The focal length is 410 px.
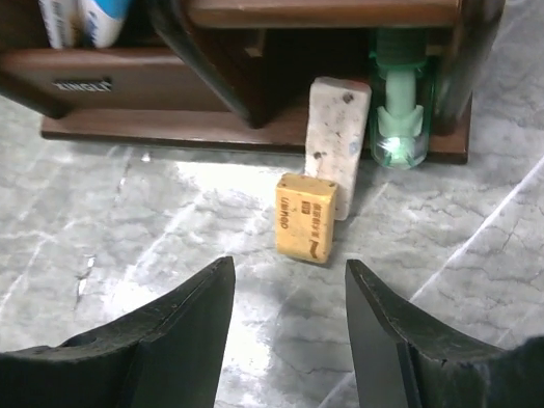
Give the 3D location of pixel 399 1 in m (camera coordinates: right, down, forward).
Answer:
(0.030, -0.048, 0.095)

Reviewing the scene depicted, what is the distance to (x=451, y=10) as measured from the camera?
9.5 cm

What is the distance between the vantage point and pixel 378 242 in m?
0.169

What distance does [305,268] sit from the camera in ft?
0.576

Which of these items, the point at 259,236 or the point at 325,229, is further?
the point at 259,236

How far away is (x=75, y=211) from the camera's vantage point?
21.5cm

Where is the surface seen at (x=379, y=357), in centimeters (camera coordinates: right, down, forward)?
(2.2, 3.1, 8.0)

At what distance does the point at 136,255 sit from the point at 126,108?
0.070 m

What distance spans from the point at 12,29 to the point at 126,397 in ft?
0.572

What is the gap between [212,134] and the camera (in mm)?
183

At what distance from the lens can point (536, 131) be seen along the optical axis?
6.24 inches

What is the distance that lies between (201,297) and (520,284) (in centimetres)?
12.3

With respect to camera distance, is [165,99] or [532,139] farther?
[165,99]

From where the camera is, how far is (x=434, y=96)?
139 mm

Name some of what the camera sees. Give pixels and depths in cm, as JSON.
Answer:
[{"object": "tan eraser", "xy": [306, 217], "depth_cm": 15.5}, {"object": "pale pink eraser", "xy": [337, 143], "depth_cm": 15.1}, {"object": "green-capped pen", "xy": [397, 128], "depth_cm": 14.9}]

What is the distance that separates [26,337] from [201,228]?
10.8 centimetres

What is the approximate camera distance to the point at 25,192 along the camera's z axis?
0.227 meters
